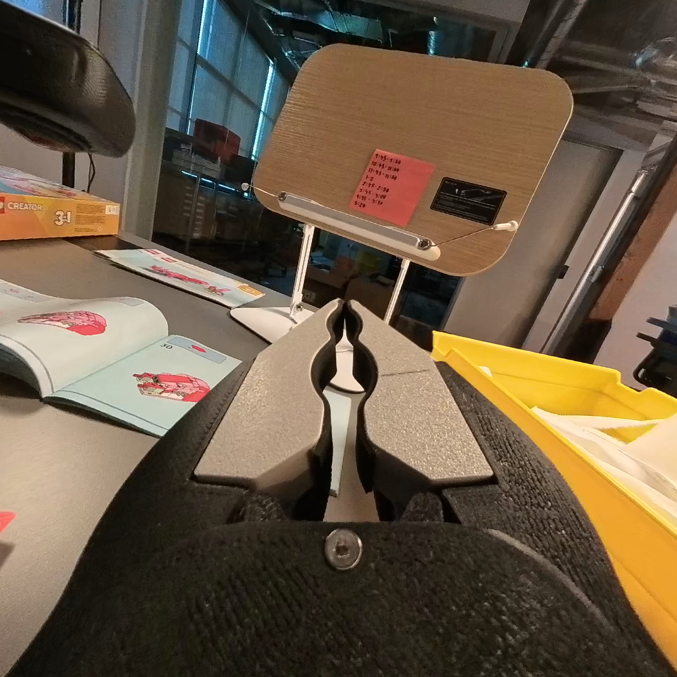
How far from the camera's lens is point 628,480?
5.72 inches

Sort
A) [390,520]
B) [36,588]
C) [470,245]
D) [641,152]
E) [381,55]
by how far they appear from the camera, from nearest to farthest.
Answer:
[36,588] → [390,520] → [470,245] → [381,55] → [641,152]

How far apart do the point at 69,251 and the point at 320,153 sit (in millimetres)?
388

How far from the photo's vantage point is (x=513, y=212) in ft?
1.050

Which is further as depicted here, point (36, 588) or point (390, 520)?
point (390, 520)

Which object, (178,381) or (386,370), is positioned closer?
(386,370)

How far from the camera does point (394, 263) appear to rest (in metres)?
4.359

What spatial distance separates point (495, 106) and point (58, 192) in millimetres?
647

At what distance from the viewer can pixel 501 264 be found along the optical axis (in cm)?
364.1

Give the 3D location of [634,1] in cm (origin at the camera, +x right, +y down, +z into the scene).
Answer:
(218.4, -247.5, 218.0)

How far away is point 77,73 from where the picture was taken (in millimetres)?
90

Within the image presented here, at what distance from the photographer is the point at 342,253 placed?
14.874 feet

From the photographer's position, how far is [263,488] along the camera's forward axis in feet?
0.214

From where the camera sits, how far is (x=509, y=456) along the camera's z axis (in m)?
0.068

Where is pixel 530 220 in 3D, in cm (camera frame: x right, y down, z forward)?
(218.3, -133.7, 345.8)

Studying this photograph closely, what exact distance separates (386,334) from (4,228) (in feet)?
1.797

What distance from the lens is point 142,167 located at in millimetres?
3122

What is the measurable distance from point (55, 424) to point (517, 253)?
419.5 centimetres

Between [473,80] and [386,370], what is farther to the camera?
[473,80]

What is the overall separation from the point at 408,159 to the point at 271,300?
31.0 centimetres

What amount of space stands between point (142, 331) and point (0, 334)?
9.2 cm

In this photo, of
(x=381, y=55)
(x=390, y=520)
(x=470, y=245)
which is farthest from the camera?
(x=381, y=55)

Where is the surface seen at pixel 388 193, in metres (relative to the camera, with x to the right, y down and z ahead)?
(0.061, -0.172, 0.367)
